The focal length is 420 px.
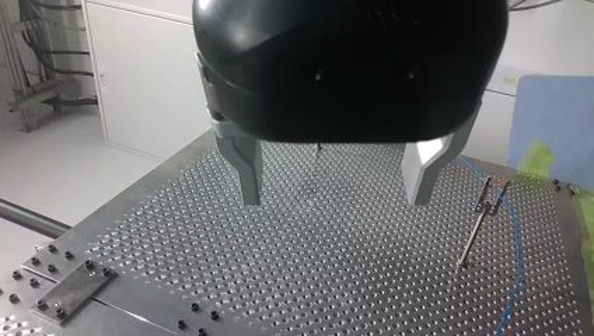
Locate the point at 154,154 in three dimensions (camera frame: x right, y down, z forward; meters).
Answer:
(-0.703, -0.127, 2.038)

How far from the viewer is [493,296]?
0.654 metres

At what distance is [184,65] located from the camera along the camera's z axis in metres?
1.719

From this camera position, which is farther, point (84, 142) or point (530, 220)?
point (84, 142)

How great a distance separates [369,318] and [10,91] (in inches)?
86.53

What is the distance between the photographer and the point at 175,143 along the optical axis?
6.411 ft

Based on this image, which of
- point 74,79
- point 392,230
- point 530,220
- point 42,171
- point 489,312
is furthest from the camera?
point 74,79

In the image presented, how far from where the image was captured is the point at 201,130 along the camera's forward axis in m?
1.865

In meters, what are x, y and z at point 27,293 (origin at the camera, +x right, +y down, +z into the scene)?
(-0.360, 0.147, 0.559)

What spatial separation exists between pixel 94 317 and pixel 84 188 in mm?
1479

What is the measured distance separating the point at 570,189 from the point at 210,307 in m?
0.830

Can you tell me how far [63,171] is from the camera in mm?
1934

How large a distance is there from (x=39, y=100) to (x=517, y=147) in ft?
7.068

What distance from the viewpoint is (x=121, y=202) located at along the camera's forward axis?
29.09 inches

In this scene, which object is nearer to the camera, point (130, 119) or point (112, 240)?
point (112, 240)

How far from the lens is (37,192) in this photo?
70.73 inches

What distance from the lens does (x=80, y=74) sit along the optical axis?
88.25 inches

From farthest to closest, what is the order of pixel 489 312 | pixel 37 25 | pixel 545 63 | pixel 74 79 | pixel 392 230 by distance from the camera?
pixel 74 79, pixel 37 25, pixel 545 63, pixel 392 230, pixel 489 312

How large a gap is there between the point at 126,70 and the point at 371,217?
4.823ft

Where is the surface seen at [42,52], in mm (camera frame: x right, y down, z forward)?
(-1288, -641, 2120)

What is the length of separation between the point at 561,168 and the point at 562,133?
4.76 inches

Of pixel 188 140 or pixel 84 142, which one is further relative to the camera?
pixel 84 142

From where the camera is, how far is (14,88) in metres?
2.040
